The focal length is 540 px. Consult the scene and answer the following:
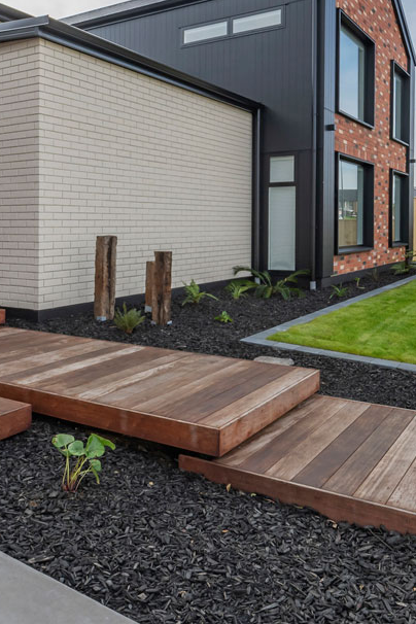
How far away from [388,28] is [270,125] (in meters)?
5.37

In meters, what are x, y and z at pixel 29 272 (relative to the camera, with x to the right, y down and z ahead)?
(-1.97, -0.46, 6.01)

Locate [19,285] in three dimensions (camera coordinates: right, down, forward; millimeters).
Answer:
(-2116, -322, 6115)

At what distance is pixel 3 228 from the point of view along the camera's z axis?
610 cm

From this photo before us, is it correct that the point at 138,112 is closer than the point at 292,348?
No

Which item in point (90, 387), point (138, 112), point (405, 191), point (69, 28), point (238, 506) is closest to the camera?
point (238, 506)

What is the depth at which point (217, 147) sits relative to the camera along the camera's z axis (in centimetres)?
906

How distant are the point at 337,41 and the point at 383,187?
4312 millimetres

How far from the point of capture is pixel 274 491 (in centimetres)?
271

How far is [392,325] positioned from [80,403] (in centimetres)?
457

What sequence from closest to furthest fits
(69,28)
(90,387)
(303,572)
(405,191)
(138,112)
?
(303,572) < (90,387) < (69,28) < (138,112) < (405,191)

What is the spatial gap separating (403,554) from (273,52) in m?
9.31

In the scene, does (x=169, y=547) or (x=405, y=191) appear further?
(x=405, y=191)

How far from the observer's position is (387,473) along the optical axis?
9.15 ft

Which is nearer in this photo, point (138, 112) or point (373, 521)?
point (373, 521)

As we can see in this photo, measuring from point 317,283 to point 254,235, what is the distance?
1508 millimetres

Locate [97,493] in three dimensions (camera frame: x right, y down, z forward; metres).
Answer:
(-0.52, 0.82, 2.80)

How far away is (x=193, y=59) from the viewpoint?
413 inches

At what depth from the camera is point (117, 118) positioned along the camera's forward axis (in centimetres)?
675

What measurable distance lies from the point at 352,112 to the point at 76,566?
36.7 feet

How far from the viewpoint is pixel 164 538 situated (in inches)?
96.2

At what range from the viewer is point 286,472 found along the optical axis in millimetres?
2774

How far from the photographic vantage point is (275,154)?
10068 millimetres
